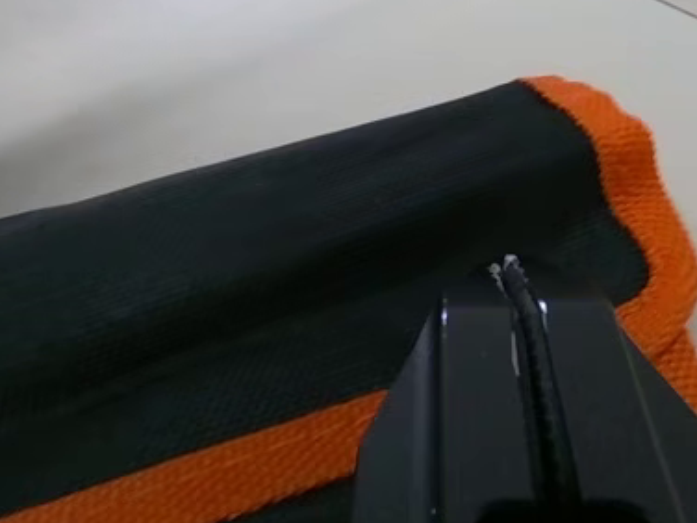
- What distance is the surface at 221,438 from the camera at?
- It's about 9.7 centimeters away.
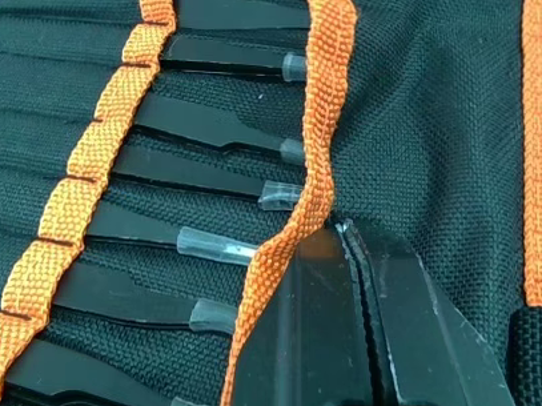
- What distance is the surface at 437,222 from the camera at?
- It's about 9.6 centimeters away.
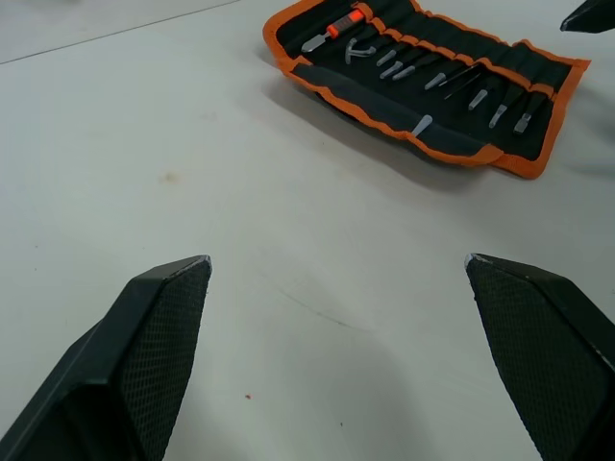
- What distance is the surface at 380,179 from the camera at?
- It's about 21.3 centimeters away.
